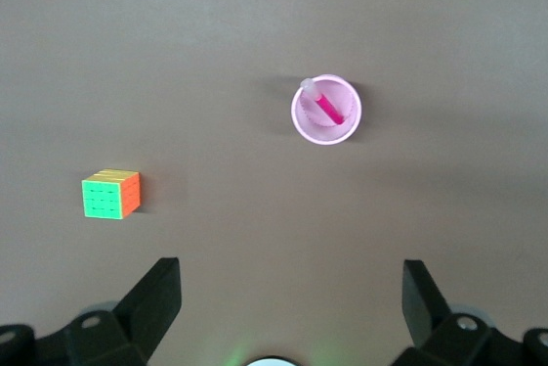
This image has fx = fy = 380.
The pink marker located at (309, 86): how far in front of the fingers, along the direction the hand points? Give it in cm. Approx. 32 centimetres.
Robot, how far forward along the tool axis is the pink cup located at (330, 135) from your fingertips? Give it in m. 0.38 metres forward.
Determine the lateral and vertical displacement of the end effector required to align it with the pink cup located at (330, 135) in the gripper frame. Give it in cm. To center the pink cup located at (330, 135) on the tool axis, the gripper moves 3 centimetres right and 4 centimetres up.
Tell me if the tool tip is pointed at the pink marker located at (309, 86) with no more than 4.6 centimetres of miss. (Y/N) N
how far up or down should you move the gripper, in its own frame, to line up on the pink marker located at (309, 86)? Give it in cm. In the gripper's frame, the vertical correction needed to align with the pink marker located at (309, 86) is 10 centimetres up.
